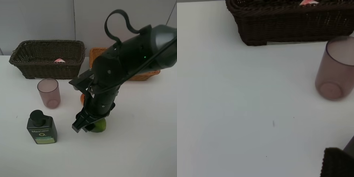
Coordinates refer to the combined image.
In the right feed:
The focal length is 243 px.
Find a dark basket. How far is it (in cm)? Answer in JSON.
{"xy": [294, 28], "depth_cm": 51.5}
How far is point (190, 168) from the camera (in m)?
0.39
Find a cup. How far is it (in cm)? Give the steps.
Location: (338, 68)
Edges: (331, 100), (351, 36)
Size in pixels = √((351 − 331)² + (100 − 36)²) = 67 px
Actual size ≈ 11.7 cm
Depth = focal length × actual size ÷ size in pixels = 243 × 11.7 ÷ 67 = 42.4 cm
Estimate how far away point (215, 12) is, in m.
0.66
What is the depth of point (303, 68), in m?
0.52
